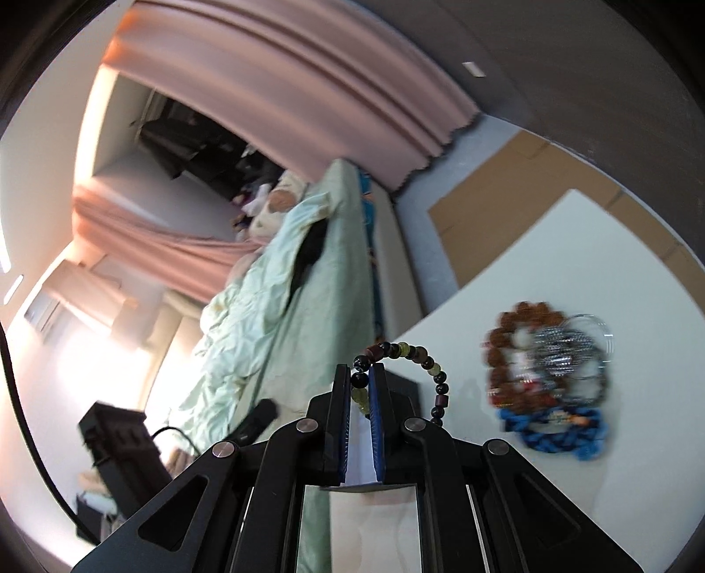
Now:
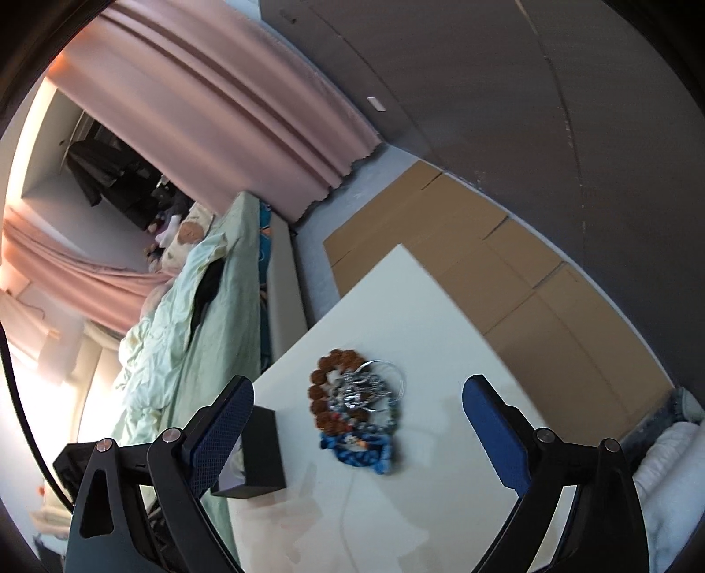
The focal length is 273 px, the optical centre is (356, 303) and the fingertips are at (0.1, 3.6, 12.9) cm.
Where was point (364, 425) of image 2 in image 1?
[568, 396]
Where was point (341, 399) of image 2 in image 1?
[538, 364]
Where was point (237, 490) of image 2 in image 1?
[360, 488]
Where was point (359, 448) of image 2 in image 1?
[560, 429]
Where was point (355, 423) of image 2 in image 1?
[562, 394]
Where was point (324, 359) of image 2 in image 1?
[509, 314]
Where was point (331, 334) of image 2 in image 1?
[492, 292]
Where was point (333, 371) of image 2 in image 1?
[519, 329]
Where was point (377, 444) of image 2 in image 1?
[594, 419]
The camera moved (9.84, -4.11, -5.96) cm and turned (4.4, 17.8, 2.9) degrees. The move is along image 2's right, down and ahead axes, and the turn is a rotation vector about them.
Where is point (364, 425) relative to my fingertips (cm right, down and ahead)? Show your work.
In image 1: (568, 396)
Lens distortion: too large to triangulate
Depth by eye ≈ 23.0 cm
Right of the camera ≈ 0.7 cm
Down from the camera ≈ 11.0 cm
From the fingertips = (right, down, depth) - fingertips = (0.7, 11.0, 23.0) - (0.1, 3.6, 12.9) = (0.6, 7.4, 10.1) cm
If I closed now, would that point be between the fingertips? no
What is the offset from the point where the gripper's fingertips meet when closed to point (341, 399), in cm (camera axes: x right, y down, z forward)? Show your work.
In image 1: (538, 364)
Lens distortion: too large to triangulate
Depth by eye ≈ 24.8 cm
Right of the camera ≈ -1.4 cm
Down from the camera ≈ 9.1 cm
From the fingertips = (right, down, depth) - fingertips = (-1.4, 9.1, 24.8) - (0.1, 3.6, 12.9) = (-1.5, 5.5, 11.9) cm
If I closed now, would that point be between the fingertips? no
